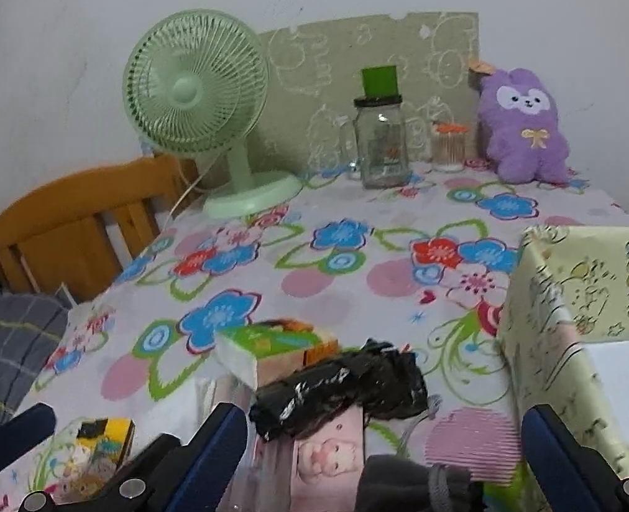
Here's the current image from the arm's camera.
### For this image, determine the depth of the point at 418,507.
0.131 metres

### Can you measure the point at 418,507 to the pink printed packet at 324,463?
0.066 metres

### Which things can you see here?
There is a green fan, a glass jar, a purple plush toy, a container of cotton swabs, a black plastic bag, some small packets, a pale yellow box and a wooden chair.

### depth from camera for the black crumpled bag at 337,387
0.195 metres

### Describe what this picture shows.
A robot gripper reaches over a cluttered table, with small packages and a black plastic bag in front and a fan, a jar and a soft toy at the back.

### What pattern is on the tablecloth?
Colourful flowers and dots

